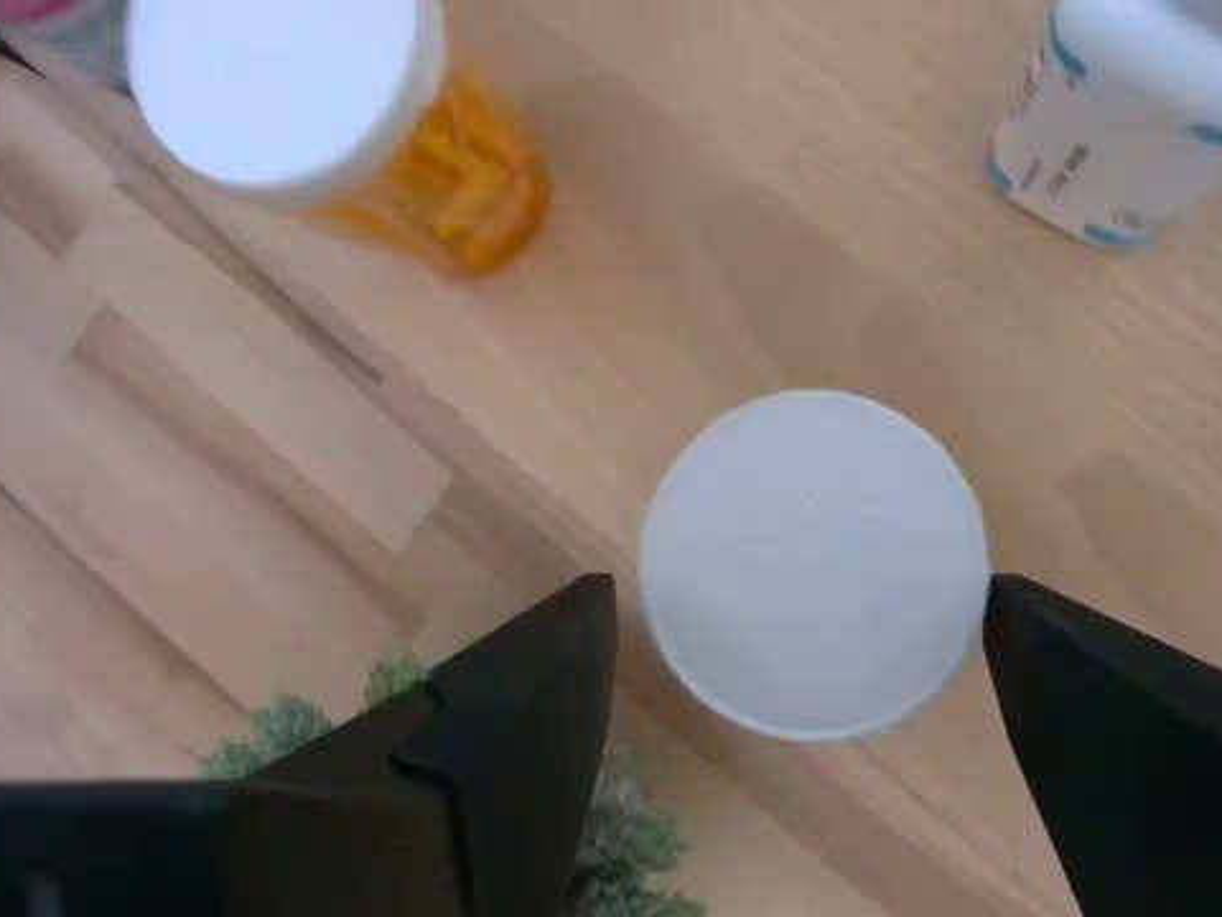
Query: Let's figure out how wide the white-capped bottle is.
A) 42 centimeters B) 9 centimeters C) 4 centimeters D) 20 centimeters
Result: C
